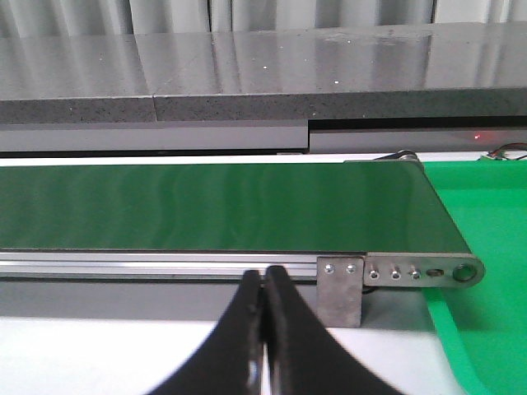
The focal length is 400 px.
the green tray at 486,239 offset from the fingertips along pointing direction	26.6 centimetres
the metal end bracket at 395,276 depth value	28.7 centimetres
the metal end bracket at 395,276 left-right relation to gripper	right
